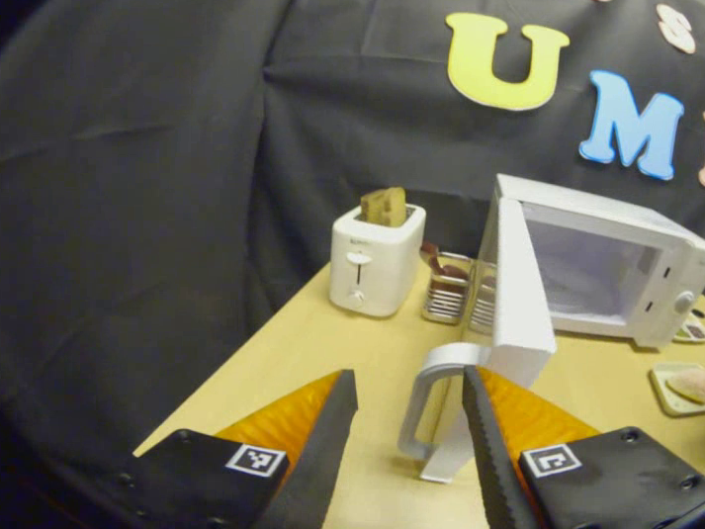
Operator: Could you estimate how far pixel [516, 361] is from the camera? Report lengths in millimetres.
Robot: 138 mm.
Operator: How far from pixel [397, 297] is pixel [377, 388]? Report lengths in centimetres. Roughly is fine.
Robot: 20 cm.
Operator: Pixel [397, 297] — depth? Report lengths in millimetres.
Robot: 554 mm.
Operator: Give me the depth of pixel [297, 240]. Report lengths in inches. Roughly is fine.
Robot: 38 in.
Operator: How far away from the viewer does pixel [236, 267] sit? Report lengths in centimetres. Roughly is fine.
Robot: 87 cm.
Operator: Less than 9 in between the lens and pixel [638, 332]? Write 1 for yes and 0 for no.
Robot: 0
